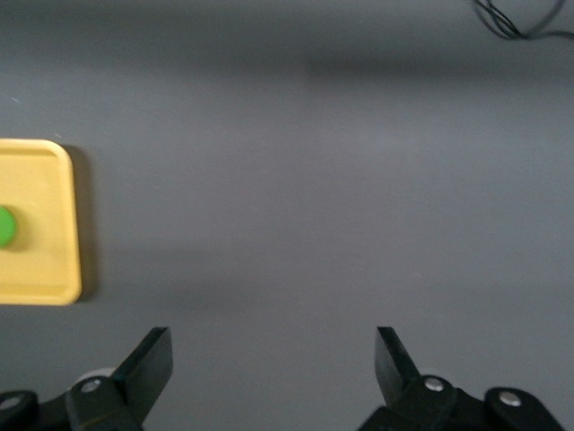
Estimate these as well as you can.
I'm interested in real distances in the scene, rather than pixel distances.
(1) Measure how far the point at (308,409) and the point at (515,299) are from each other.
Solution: Around 414 millimetres.
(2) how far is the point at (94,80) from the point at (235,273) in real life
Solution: Around 376 millimetres.
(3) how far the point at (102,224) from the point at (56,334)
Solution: Around 223 millimetres.
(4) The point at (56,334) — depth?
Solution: Around 607 millimetres.
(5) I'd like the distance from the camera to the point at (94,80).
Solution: Around 532 millimetres.
